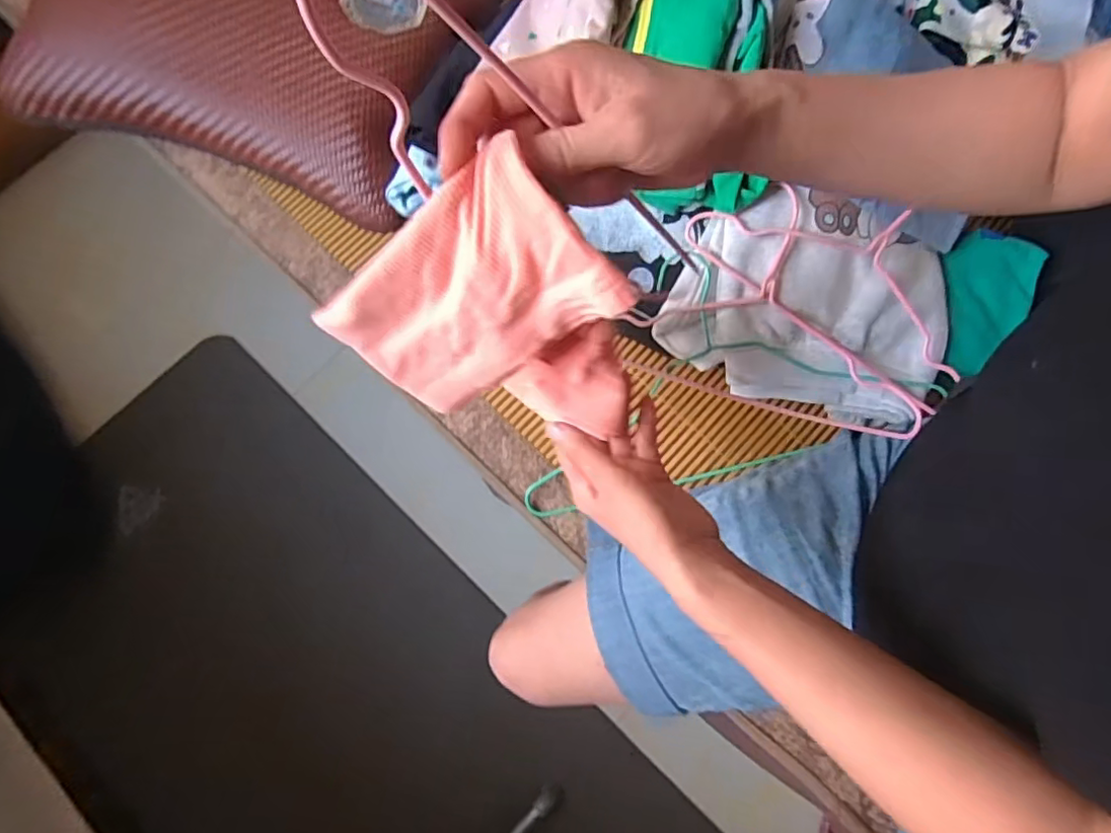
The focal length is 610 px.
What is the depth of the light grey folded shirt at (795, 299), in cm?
52.7
